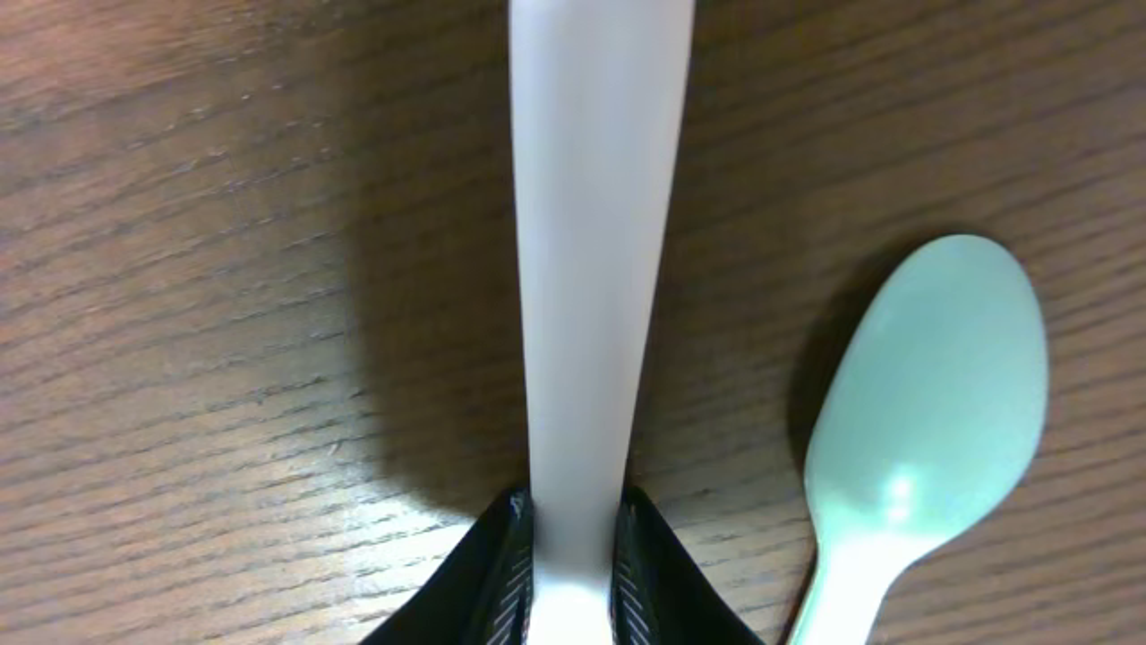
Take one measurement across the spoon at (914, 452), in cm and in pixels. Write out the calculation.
Actual size ≈ 3.2 cm
Edge pixels: (821, 414), (1008, 491)
Size in pixels = √((1008 - 821)² + (491 - 414)²) = 202 px
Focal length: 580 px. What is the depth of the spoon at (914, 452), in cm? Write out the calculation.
Depth = focal length × actual size / size in pixels = 580 × 3.2 / 202 = 9.2 cm
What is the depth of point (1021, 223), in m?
0.084
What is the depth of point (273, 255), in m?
0.084
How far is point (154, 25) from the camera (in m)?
0.075
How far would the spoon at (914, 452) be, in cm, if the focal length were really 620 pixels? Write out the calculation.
Depth = focal length × actual size / size in pixels = 620 × 3.2 / 202 = 9.8 cm
